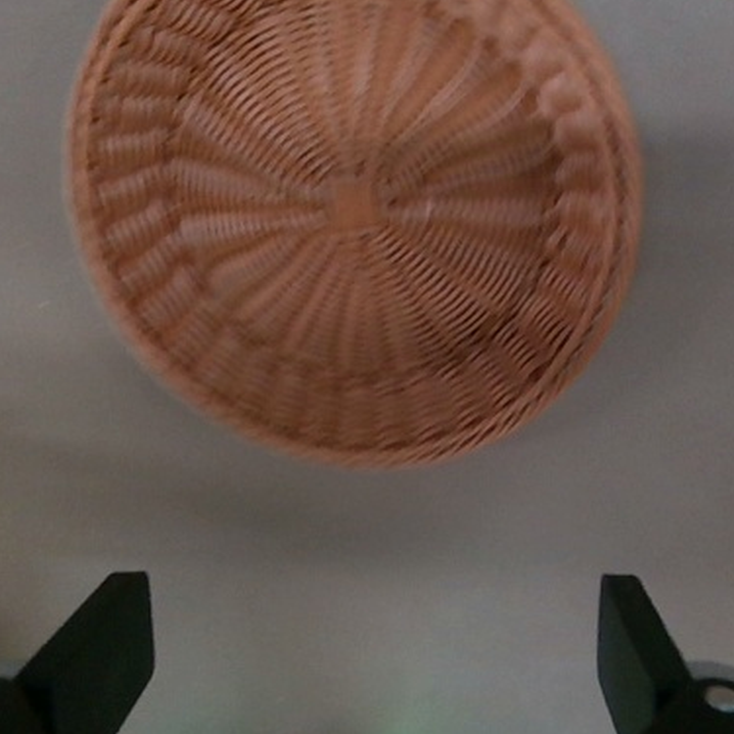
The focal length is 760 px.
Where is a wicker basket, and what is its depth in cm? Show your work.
Position in the image: (357, 163)
Endpoints: (71, 180), (639, 180)
Size in the image = 639 - 71 = 568 px
Real size ≈ 28.6 cm
Distance = focal length × real size / size in the image = 760 × 28.6 / 568 = 38.3 cm
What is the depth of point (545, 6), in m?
0.334
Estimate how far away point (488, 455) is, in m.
0.494
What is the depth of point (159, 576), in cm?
56.5
